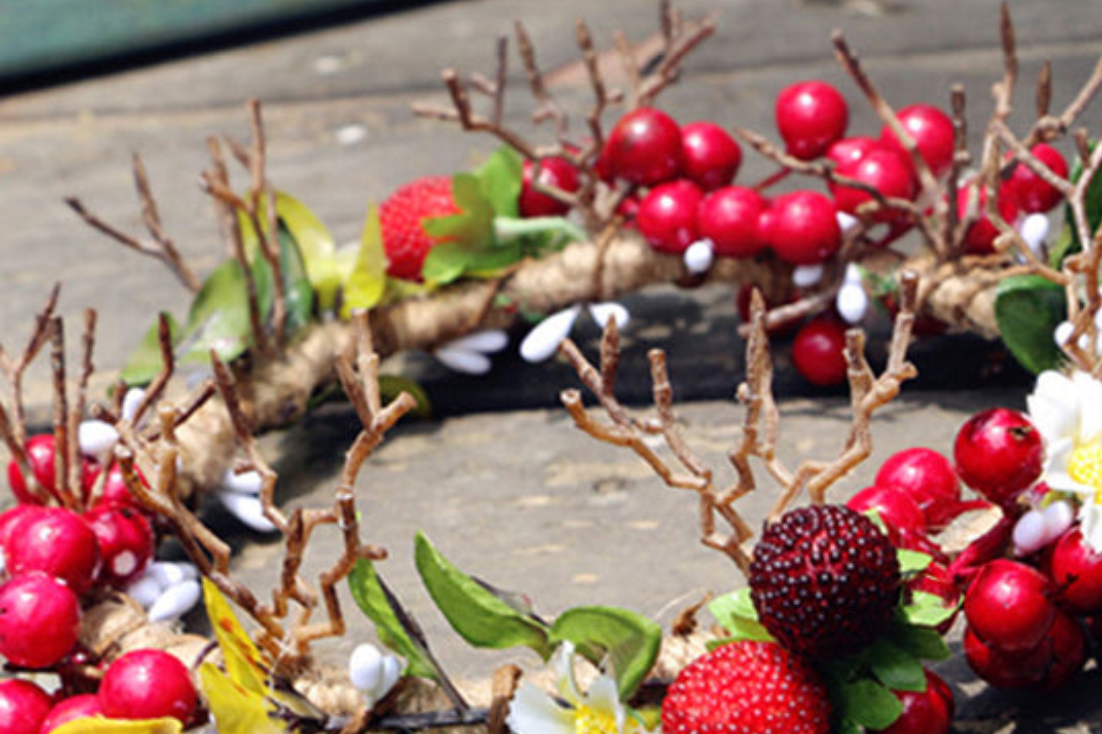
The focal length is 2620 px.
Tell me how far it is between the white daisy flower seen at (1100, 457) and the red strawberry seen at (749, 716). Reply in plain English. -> The distance separating the white daisy flower seen at (1100, 457) and the red strawberry seen at (749, 716) is roughly 5.6 cm.
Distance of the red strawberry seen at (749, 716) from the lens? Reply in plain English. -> Measured from the camera, the red strawberry seen at (749, 716) is 31.7 cm away.
